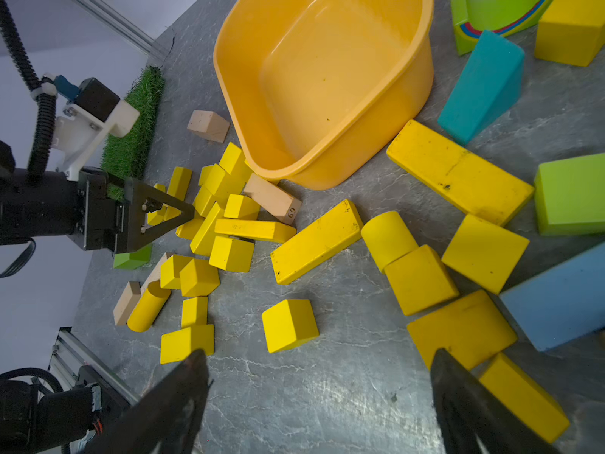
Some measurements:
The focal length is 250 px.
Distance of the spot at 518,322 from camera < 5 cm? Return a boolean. false
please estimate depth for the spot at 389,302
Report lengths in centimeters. 18.1 cm
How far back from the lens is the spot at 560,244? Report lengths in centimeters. 13.2 cm
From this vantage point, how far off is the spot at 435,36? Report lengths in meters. 0.202 m
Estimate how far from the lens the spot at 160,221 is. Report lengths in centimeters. 28.5 cm
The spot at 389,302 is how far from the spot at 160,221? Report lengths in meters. 0.246 m
